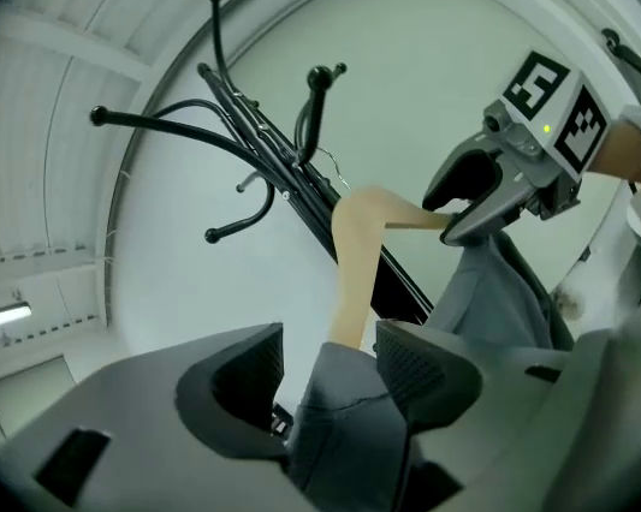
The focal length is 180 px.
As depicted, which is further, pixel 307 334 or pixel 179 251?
pixel 179 251

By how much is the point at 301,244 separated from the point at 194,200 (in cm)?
56.6

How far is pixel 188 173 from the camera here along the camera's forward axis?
686mm

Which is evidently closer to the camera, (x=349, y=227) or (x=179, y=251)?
(x=349, y=227)

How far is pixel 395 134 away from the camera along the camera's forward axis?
1.838ft

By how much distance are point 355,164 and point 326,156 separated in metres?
0.123

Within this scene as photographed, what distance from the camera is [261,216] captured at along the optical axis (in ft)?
0.768

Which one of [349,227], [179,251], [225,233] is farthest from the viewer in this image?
[179,251]

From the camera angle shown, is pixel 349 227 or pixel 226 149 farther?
pixel 226 149

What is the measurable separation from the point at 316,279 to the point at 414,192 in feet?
1.521

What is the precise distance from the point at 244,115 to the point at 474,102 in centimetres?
85.6

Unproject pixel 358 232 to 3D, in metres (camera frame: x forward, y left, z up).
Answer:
(0.144, -0.031, 0.019)

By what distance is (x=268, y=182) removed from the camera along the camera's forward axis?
0.219 metres

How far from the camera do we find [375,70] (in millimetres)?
516

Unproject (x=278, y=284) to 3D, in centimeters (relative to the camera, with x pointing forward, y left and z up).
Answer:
(60.6, 14.1, -9.6)

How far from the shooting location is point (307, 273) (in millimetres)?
554

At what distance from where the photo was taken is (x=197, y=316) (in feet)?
2.760

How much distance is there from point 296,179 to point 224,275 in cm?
64.7

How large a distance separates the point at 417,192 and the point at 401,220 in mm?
542

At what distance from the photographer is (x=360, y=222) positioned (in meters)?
0.147

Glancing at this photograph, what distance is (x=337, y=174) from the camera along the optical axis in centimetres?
65.8

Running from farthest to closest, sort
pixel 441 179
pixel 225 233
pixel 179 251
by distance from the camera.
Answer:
pixel 179 251 → pixel 225 233 → pixel 441 179

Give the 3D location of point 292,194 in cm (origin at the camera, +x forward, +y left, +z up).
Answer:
(20.4, 3.3, 7.2)
